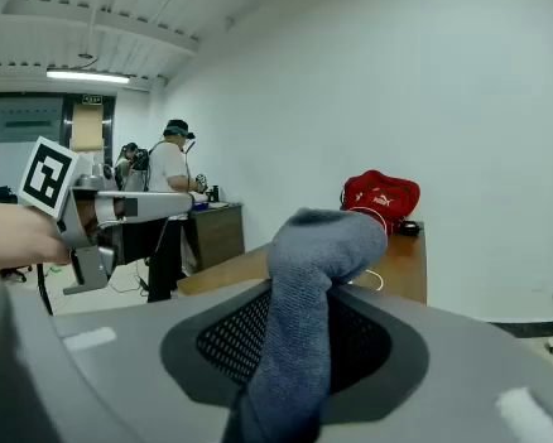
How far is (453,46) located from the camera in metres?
0.486

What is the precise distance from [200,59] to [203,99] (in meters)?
0.675

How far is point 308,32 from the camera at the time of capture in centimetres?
99.7

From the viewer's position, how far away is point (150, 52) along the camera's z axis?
1.982 m

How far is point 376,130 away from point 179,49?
278.1cm

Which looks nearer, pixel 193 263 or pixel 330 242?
pixel 330 242

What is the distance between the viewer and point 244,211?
183.0cm

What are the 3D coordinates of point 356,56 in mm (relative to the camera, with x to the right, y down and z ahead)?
(481, -1023, 853)

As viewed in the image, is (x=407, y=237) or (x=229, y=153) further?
(x=229, y=153)

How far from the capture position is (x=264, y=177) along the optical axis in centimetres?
158.1

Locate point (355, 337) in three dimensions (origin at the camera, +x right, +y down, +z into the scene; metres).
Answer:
(0.033, 0.053, 0.076)

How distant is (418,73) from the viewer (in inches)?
26.45

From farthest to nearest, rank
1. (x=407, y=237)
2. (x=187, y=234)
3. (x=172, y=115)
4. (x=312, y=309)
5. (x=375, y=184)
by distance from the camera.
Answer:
1. (x=172, y=115)
2. (x=187, y=234)
3. (x=375, y=184)
4. (x=407, y=237)
5. (x=312, y=309)

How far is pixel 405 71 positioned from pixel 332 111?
1.685 feet

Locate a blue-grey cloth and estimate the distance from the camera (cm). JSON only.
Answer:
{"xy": [309, 335], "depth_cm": 8.9}

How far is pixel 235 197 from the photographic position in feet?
6.155

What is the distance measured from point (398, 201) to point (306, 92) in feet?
3.214

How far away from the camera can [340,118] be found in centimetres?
104.3
